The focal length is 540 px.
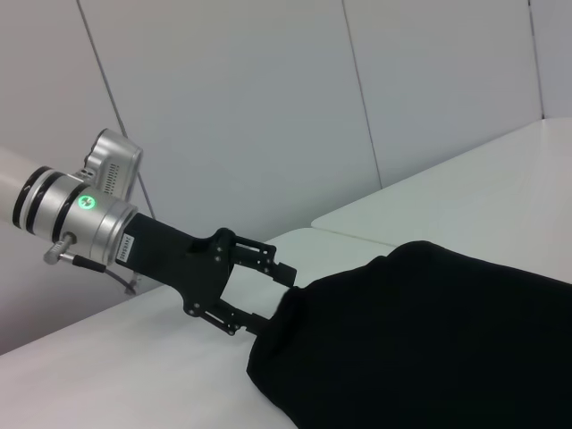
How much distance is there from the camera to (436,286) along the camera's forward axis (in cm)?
53.6

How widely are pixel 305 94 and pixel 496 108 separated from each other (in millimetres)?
415

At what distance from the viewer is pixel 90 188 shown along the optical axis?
0.497 meters

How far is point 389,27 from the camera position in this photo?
93.8 cm

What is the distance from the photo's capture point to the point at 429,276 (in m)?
0.559

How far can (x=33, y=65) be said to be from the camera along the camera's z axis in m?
0.719

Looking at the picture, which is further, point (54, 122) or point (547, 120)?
point (547, 120)

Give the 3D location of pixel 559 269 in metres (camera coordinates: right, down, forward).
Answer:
(0.249, 0.049, 0.509)

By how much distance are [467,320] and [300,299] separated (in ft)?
0.554

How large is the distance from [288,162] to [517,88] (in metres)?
0.513

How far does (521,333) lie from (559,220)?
0.245 metres

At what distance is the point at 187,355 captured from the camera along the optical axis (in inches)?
21.42

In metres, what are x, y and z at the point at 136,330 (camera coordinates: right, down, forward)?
(-0.182, 0.134, 0.639)

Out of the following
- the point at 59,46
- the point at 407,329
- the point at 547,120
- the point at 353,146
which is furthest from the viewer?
the point at 547,120

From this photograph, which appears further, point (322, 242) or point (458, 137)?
point (458, 137)

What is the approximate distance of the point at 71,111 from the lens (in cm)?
74.7

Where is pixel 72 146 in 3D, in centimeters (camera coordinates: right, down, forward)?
(-30.2, -9.7, 75.4)

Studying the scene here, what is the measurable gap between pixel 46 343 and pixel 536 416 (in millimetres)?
559

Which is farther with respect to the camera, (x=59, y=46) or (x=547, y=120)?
(x=547, y=120)

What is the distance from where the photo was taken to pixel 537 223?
62.3 centimetres

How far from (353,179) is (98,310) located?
46.9 cm

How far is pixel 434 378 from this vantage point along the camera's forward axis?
399 mm

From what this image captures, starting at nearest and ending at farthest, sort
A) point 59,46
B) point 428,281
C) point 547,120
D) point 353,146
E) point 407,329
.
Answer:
point 407,329 < point 428,281 < point 59,46 < point 353,146 < point 547,120
